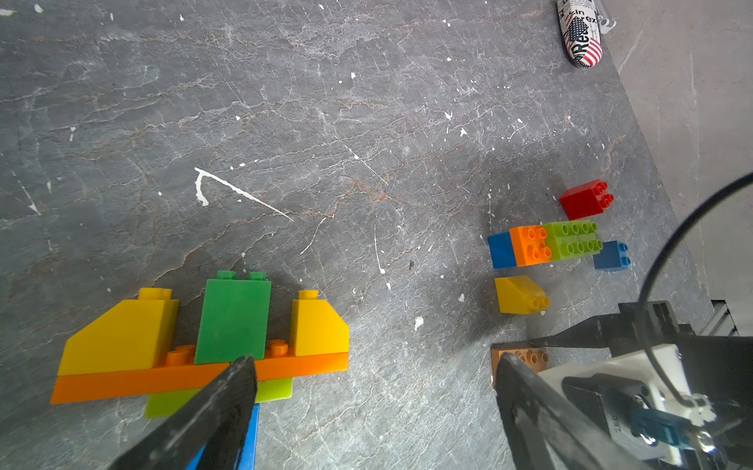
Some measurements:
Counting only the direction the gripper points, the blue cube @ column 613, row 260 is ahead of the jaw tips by 8in.
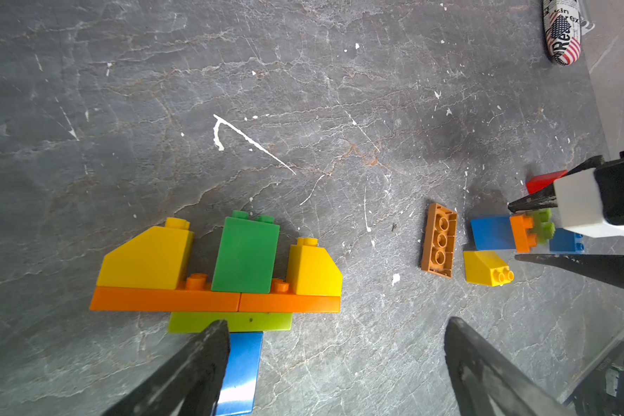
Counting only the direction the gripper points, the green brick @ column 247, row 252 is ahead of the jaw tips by 2in.
